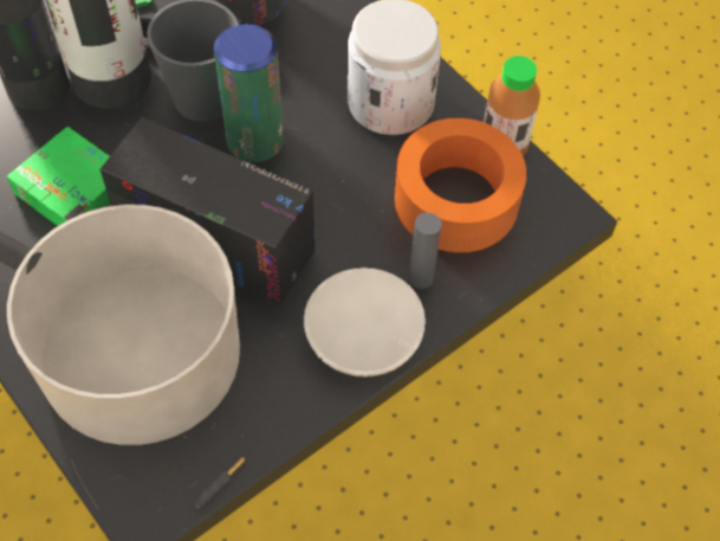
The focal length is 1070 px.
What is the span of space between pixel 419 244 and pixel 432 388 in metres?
1.02

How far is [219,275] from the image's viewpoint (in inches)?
34.84

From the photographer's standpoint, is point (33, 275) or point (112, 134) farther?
point (112, 134)

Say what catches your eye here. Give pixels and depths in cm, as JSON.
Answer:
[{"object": "box", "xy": [63, 178], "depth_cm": 96.7}, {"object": "plug", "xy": [216, 484], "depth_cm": 84.1}]

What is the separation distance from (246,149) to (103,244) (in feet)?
0.55

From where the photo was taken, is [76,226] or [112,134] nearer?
[76,226]

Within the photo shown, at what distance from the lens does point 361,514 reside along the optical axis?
175.9cm

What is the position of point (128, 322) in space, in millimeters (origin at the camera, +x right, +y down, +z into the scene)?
(-197, 44, 917)

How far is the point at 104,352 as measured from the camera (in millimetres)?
902

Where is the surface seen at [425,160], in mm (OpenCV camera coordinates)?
(59, -100, 979)

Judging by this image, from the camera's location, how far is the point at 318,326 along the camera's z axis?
910 mm

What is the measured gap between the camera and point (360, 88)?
0.99 meters

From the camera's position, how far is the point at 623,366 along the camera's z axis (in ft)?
6.26

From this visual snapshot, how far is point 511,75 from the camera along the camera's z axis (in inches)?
36.87

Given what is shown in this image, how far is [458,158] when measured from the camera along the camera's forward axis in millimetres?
1003

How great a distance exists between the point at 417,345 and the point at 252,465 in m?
0.17

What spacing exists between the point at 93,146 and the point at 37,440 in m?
0.97
